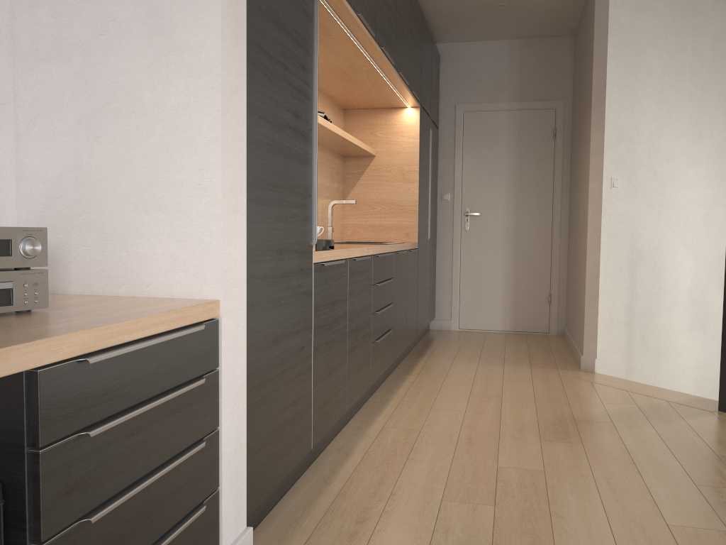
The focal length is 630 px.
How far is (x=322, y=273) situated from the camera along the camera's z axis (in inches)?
94.8

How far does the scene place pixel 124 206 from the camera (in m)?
1.62

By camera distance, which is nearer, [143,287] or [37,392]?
[37,392]

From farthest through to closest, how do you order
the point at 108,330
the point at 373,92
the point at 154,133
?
the point at 373,92 → the point at 154,133 → the point at 108,330

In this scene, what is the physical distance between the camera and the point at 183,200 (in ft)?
5.18

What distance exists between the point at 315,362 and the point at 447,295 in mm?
3794

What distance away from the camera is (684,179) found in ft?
15.2

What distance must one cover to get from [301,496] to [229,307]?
91 cm

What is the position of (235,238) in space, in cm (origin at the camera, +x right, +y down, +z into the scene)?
(-33, -9, 164)

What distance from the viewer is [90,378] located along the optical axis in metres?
1.09

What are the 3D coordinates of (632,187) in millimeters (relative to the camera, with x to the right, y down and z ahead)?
(1850, -581, 4311)

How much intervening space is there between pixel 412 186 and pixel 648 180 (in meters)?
1.67

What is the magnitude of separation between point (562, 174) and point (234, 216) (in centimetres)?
467

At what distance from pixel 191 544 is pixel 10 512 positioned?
555 mm

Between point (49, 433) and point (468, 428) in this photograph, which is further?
point (468, 428)

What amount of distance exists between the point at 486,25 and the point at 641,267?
2.45 metres

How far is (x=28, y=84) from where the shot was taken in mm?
1663

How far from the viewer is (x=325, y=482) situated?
2324 mm

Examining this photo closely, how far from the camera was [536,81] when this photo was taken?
5721mm

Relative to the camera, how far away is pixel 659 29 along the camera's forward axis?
436cm

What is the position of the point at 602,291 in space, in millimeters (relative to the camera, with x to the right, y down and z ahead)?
(1600, 126, 4204)

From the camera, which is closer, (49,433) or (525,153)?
(49,433)

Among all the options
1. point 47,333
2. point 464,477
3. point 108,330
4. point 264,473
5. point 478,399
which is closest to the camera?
point 47,333
